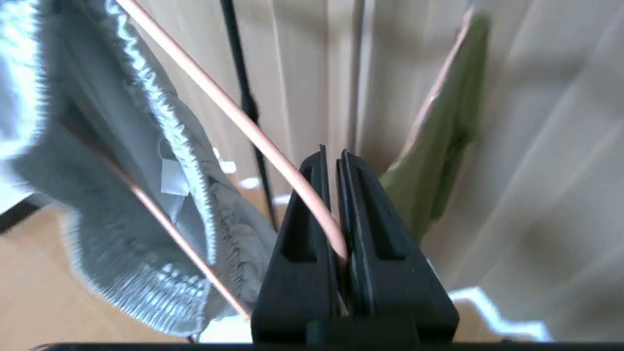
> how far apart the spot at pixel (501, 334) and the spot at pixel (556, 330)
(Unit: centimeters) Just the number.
15.3
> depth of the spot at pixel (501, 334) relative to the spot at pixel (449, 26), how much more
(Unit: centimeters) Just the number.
52.1
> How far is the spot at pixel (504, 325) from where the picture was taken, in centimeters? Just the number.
102.3
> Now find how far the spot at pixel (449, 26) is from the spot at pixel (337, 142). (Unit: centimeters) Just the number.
36.9
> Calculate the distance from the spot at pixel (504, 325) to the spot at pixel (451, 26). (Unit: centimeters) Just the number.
99.9
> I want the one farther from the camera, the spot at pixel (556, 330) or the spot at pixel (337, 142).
spot at pixel (556, 330)
